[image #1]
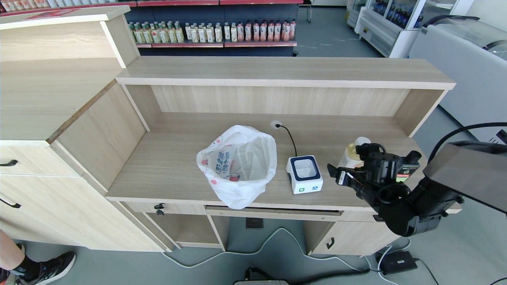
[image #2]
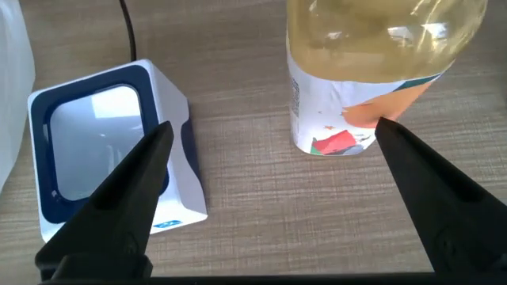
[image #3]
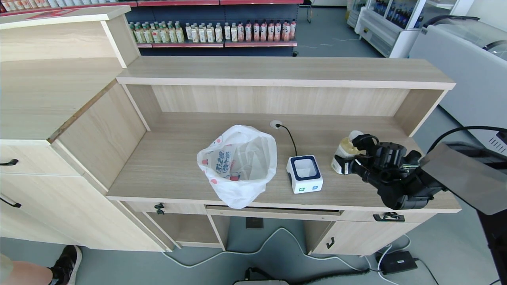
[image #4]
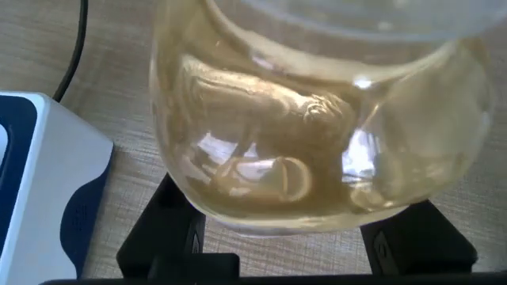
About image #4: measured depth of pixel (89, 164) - 153 mm
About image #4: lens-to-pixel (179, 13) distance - 206 mm
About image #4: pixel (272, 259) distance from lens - 147 mm
